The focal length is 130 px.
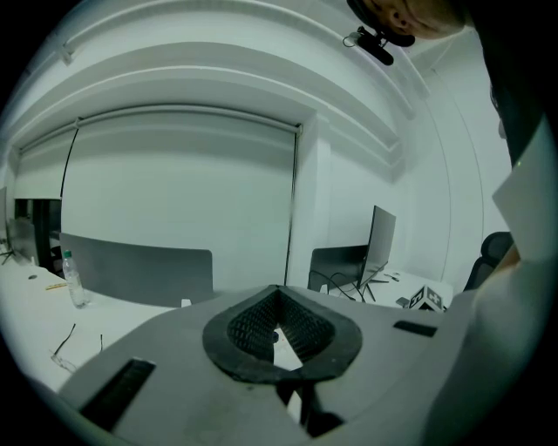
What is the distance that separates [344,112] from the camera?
0.756 m

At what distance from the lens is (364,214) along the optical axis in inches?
33.66

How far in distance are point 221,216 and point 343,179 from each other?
77.1cm

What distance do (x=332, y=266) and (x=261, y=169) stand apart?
2.239ft

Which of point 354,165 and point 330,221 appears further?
point 354,165

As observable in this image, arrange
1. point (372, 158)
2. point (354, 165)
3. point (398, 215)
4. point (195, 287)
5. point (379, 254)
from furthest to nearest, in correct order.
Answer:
1. point (398, 215)
2. point (372, 158)
3. point (354, 165)
4. point (379, 254)
5. point (195, 287)

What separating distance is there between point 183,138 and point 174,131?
0.074 metres

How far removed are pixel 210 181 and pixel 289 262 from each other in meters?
0.682

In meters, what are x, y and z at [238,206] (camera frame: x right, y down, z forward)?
(-0.223, -0.083, 0.715)

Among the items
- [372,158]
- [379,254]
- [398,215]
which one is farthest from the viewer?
[398,215]

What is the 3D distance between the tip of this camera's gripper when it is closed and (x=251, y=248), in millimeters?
675

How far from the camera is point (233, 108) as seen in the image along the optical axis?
63.6cm

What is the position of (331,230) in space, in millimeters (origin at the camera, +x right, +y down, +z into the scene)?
(313, 52, 734)

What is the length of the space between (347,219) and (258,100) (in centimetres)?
90.1

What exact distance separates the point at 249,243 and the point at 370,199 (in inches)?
36.55

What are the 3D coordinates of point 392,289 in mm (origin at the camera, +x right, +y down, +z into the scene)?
(708, 422, 604)

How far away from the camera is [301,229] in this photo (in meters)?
0.746

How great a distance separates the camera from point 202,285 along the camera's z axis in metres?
0.413

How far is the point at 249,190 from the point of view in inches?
28.87

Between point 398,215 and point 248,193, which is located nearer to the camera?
point 248,193

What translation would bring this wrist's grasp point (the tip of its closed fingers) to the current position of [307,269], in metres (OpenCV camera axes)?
(0.146, 0.202, 0.555)

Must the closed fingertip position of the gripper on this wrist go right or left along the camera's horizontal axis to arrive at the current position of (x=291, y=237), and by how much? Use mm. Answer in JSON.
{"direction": "right", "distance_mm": 78}

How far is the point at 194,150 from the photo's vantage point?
0.603 meters

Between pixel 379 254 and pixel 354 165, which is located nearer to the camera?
pixel 379 254

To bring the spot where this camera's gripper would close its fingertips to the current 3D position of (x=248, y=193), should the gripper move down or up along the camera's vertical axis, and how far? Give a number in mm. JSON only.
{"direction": "up", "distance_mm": 213}

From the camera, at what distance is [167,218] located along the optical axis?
22.67 inches

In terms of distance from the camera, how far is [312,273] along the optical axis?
1.939ft
